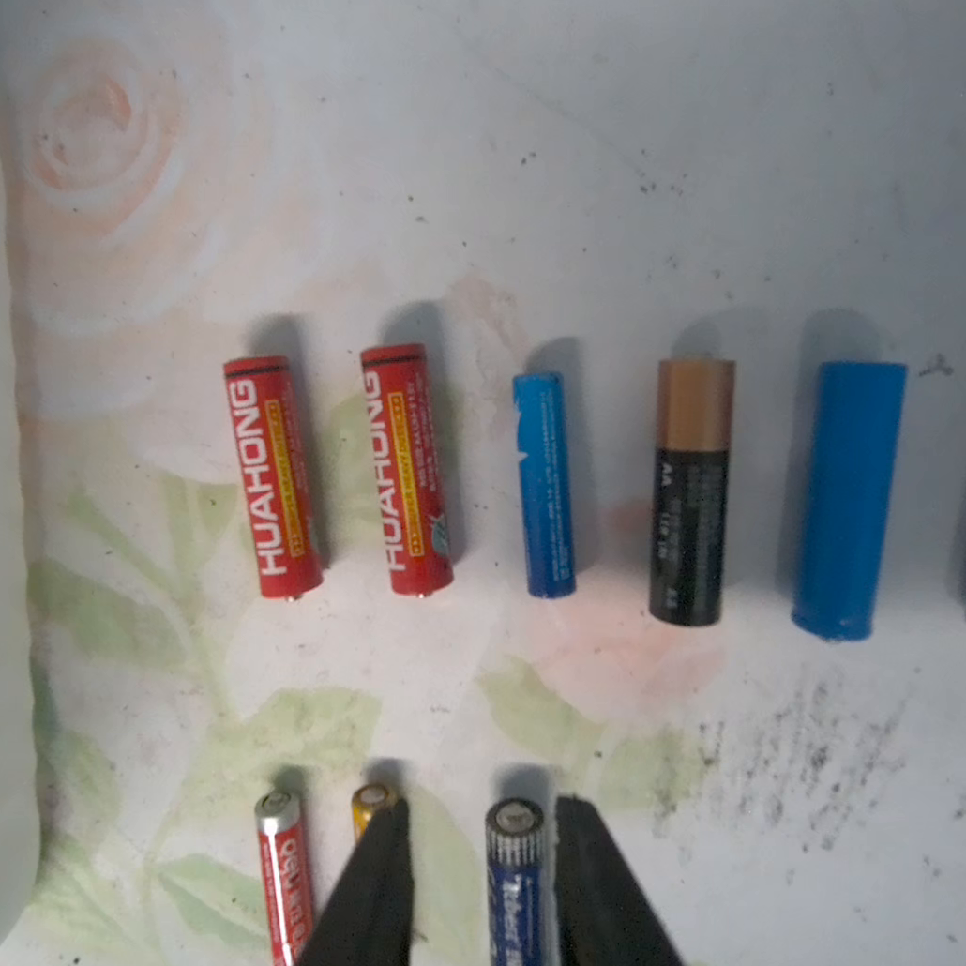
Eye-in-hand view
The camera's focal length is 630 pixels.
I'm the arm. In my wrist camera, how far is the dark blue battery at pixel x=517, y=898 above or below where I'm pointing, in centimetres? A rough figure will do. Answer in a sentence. Relative to where the jaws point in the wrist view, the dark blue battery at pixel x=517, y=898 is 5 centimetres down.
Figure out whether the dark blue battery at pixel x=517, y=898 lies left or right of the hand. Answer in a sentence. To reach the dark blue battery at pixel x=517, y=898, the hand has to go right.
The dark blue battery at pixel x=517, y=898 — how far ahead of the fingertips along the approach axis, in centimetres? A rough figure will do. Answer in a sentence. The fingertips would draw even with the dark blue battery at pixel x=517, y=898 after a forward move of 2 centimetres.
